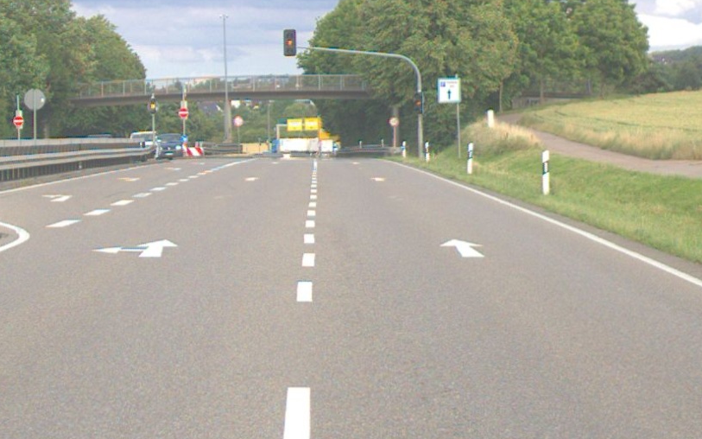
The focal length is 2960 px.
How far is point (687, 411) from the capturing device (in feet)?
50.6

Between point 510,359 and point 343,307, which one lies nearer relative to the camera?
point 510,359

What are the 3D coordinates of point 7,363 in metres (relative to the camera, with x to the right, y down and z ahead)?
(-2.11, 0.88, 18.15)

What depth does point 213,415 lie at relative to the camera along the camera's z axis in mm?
15134

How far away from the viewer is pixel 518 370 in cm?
1790

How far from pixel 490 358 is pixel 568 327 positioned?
7.96ft

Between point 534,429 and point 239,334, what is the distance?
20.6 feet

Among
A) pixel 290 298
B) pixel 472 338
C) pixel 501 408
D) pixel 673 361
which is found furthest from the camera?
pixel 290 298

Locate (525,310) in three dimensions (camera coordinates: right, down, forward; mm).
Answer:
(1355, 707, 23156)

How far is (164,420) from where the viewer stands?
14.7 meters

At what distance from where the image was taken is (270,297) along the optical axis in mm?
24874

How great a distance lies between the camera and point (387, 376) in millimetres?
17482

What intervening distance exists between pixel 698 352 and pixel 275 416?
497 centimetres

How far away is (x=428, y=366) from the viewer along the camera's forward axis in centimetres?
1805

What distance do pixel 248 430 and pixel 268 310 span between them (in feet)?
28.4

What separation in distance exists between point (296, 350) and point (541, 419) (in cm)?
447

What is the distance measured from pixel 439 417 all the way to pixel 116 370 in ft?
10.6

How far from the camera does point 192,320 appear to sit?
71.7ft

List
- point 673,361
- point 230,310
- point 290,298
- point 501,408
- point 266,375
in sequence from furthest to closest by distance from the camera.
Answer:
point 290,298 > point 230,310 > point 673,361 > point 266,375 > point 501,408

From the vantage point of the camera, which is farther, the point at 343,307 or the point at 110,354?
the point at 343,307

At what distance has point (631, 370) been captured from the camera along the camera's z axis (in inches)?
707

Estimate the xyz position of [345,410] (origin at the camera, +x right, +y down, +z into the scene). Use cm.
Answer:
(-3, 98, 1540)

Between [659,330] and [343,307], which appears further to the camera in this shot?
[343,307]
